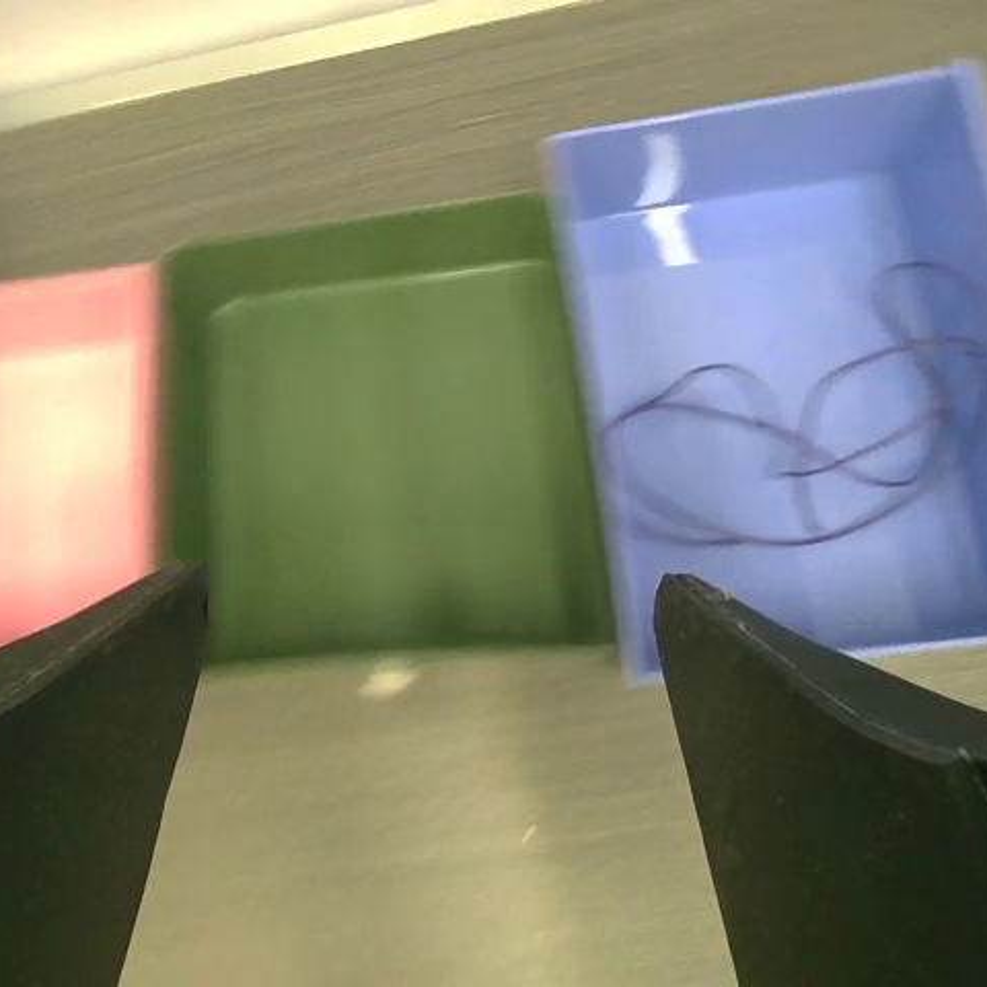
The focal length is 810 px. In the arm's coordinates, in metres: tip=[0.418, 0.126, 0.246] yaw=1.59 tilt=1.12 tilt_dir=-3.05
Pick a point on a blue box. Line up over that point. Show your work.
Blue box: at (835, 432)
Going straight down, the gripper lands at: (515, 649)
Error right in the picture ≈ 0.148 m
Error up in the picture ≈ 0.095 m
Picture right, in the arm's axes = (cos(yaw), sin(yaw)) = (cos(1.59), sin(1.59)) = (-0.019, 1.000)
Picture up, in the arm's axes = (-sin(yaw), cos(yaw)) = (-1.000, -0.019)
Move = error right * picture right + error up * picture up = 0.148 * (-0.019, 1.000) + 0.095 * (-1.000, -0.019) = (-0.098, 0.146) m
Goal = tip + move = (0.418, 0.126) + (-0.098, 0.146) = (0.320, 0.272) m
Distance to move = sqrt((-0.098)^2 + 0.146^2) = 0.176 m
Already lined up (within 0.02 m)? 0.176 >= 0.02, so no
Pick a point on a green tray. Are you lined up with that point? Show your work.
Green tray: at (379, 463)
Going straight down, the gripper lands at: (515, 649)
Error right in the picture ≈ -0.063 m
Error up in the picture ≈ 0.088 m
Picture right, in the arm's axes = (cos(yaw), sin(yaw)) = (cos(1.59), sin(1.59)) = (-0.019, 1.000)
Picture up, in the arm's axes = (-sin(yaw), cos(yaw)) = (-1.000, -0.019)
Move = error right * picture right + error up * picture up = -0.063 * (-0.019, 1.000) + 0.088 * (-1.000, -0.019) = (-0.087, -0.065) m
Goal = tip + move = (0.418, 0.126) + (-0.087, -0.065) = (0.331, 0.061) m
Distance to move = sqrt((-0.087)^2 + (-0.065)^2) = 0.109 m
Lined up (within 0.02 m)? 0.109 >= 0.02, so no
